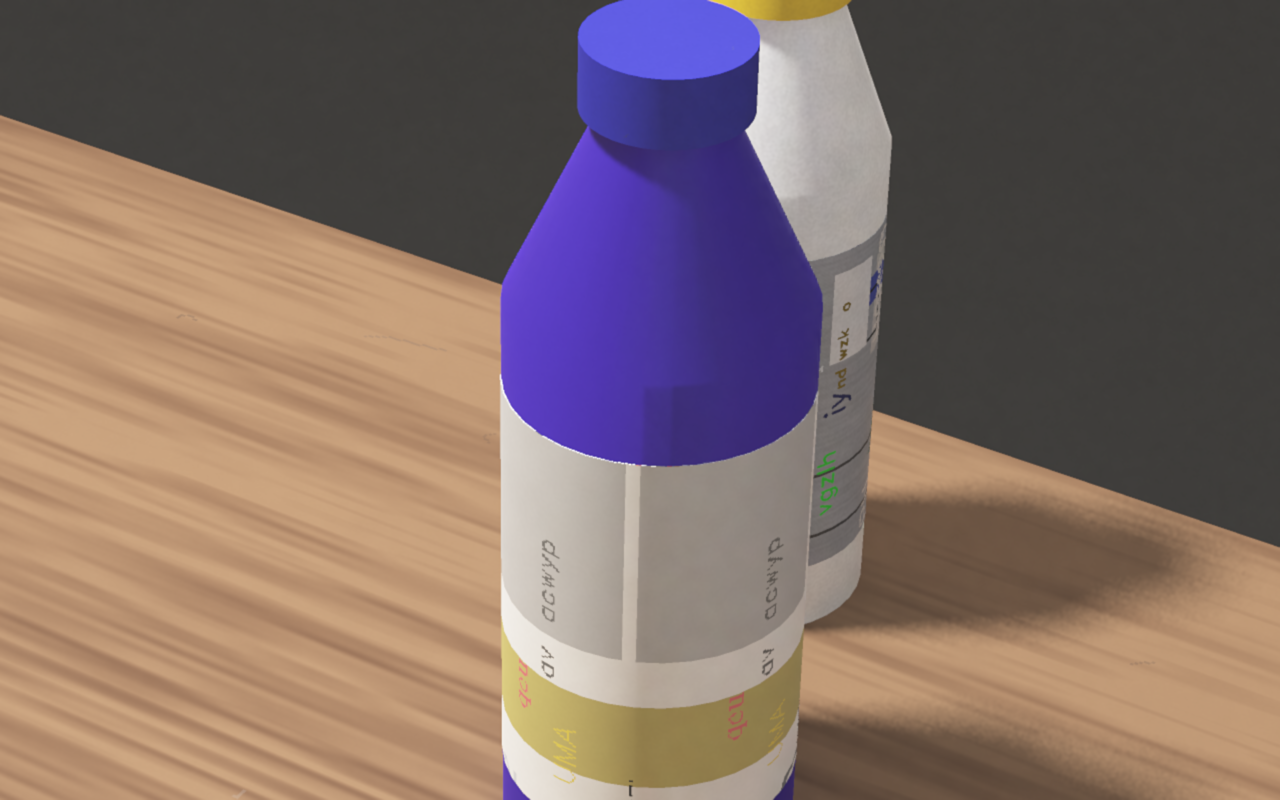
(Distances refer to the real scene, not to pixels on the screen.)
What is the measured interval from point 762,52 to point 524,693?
12.8cm

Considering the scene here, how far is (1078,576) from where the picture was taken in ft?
2.237

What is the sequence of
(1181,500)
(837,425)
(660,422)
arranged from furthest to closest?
(1181,500) → (837,425) → (660,422)

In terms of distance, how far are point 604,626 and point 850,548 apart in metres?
0.116

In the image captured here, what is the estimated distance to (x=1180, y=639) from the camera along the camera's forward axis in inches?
26.16

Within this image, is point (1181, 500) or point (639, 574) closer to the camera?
point (639, 574)

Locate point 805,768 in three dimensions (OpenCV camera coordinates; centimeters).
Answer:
(3.2, 7.2, 62.8)

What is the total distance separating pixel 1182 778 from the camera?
62.8cm

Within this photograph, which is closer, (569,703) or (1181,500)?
(569,703)

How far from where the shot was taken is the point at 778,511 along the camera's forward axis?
0.557 m

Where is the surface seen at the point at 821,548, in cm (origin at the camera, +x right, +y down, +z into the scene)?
(3.7, 3.0, 65.7)

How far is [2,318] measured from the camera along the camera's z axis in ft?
2.487

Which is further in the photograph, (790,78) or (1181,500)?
(1181,500)

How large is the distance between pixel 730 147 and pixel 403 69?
2061mm

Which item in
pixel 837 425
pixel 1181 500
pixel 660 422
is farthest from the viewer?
pixel 1181 500

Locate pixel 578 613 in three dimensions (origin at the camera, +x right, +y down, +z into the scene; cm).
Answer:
(-1.1, 3.7, 56.2)

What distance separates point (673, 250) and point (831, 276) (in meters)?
0.097

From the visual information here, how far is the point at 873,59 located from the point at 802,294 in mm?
2077

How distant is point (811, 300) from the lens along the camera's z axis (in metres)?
0.548

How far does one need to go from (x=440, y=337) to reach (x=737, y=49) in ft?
0.800

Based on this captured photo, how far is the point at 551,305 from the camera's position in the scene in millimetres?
537

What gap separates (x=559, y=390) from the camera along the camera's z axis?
0.539 m

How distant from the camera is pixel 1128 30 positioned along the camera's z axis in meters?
2.651
